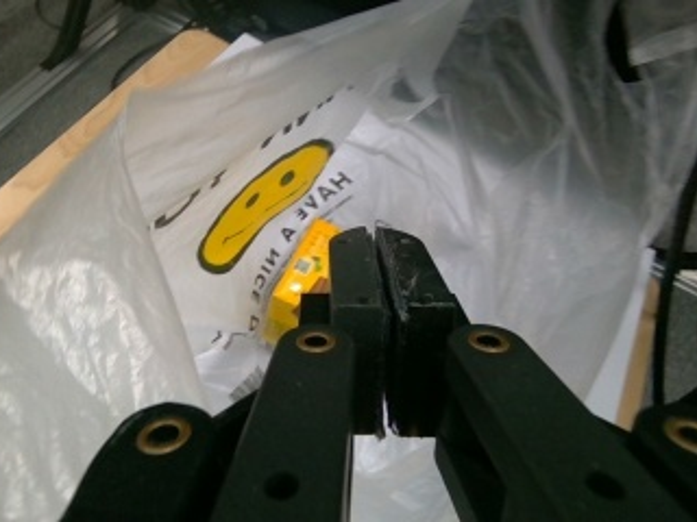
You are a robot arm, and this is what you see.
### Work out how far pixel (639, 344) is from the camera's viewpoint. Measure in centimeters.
around 45.9 cm

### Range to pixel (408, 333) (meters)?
around 0.080 m

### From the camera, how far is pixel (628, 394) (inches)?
around 16.7 in

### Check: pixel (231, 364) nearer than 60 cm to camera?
yes

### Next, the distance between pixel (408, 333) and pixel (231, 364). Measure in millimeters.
around 286 mm

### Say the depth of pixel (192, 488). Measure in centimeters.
around 5.2 cm

